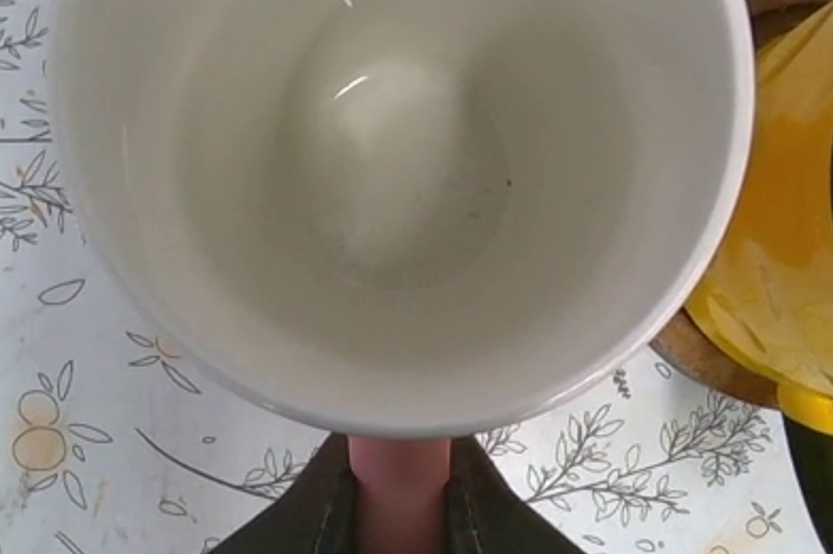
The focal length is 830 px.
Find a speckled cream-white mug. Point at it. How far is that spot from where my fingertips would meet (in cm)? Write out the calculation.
Where the fingertips would meet: at (401, 441), depth ≈ 14.9 cm
Speckled cream-white mug: at (405, 79), depth ≈ 13.5 cm
Ahead = object depth - fingertip depth = 13.5 - 14.9 = -1.4 cm
Right of the fingertips ≈ 0.1 cm
Down from the fingertips ≈ -6.0 cm
Total distance = sqrt(ahead^2 + right^2 + down^2) = sqrt((-1.4)^2 + 0.1^2 + (-6.0)^2) = 6.2 cm
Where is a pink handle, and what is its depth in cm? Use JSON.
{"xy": [401, 474], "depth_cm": 11.5}
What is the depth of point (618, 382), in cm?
21.2
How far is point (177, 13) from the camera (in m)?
0.105
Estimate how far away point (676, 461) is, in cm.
21.5
